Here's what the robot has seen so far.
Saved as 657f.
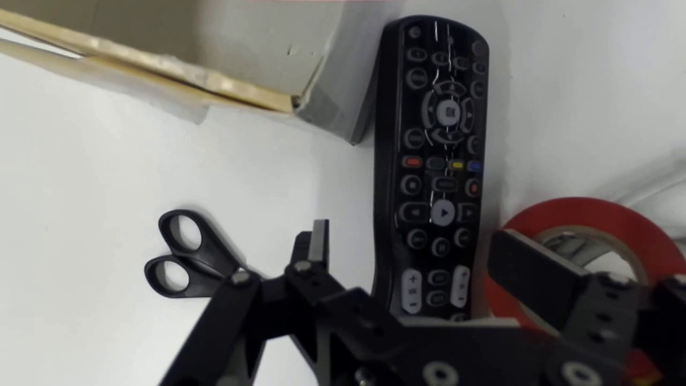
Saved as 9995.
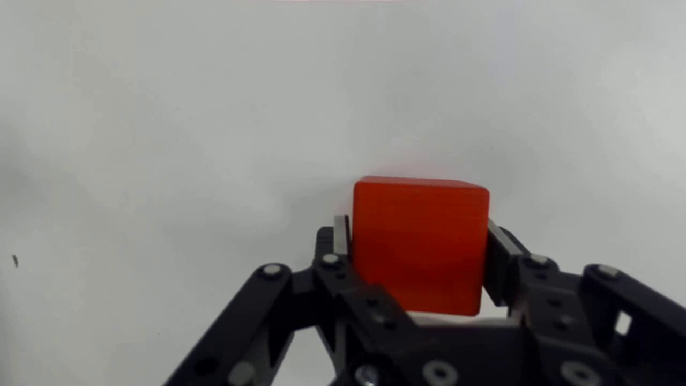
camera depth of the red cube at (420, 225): 14.7 cm
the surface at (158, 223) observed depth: 20.7 cm
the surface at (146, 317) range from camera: 21.3 cm
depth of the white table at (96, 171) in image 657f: 22.7 cm
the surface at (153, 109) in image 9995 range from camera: 20.1 cm
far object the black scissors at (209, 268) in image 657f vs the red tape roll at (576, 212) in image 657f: The black scissors
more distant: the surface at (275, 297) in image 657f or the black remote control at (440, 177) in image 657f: The black remote control at (440, 177) in image 657f
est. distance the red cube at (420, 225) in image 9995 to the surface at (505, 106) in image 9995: 8.0 cm
